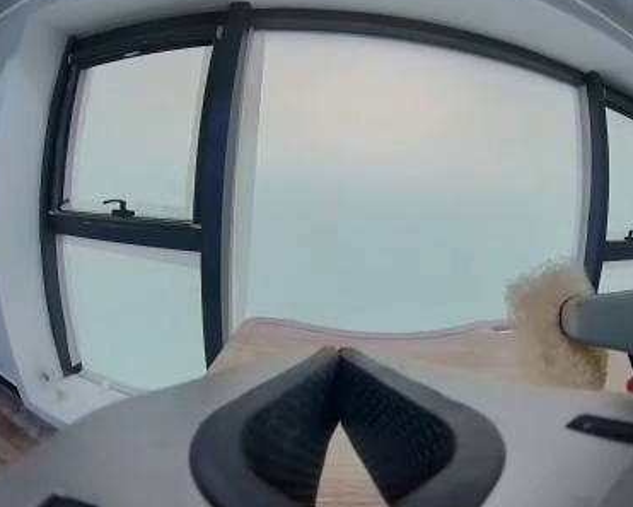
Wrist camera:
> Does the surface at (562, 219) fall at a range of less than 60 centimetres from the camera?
No
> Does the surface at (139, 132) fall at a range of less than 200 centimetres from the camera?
Yes
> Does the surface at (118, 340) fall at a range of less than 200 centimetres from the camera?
Yes
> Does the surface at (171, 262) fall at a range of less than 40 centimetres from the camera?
No
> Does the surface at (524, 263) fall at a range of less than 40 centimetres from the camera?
No
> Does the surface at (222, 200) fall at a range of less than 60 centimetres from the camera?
No
